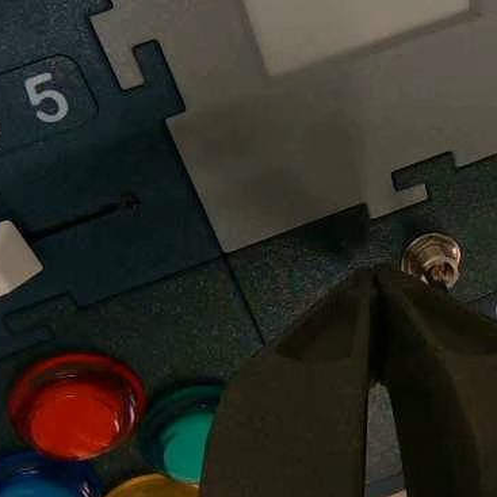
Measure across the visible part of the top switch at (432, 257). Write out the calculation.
Physical size: about 1.6 cm
Opposite edges: (406, 249), (461, 266)
Apparent size = sqrt((461 - 406)^2 + (266 - 249)^2) = 58 px
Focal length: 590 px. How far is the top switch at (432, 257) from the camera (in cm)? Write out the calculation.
Distance from the camera = focal length * physical size / apparent size = 590 * 1.6 / 58 = 16.3 cm
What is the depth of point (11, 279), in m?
0.121
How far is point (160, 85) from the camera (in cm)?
12.5
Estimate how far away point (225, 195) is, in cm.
13.9
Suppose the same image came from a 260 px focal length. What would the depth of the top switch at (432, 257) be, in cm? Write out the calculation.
Distance from the camera = focal length * physical size / apparent size = 260 * 1.6 / 58 = 7.2 cm
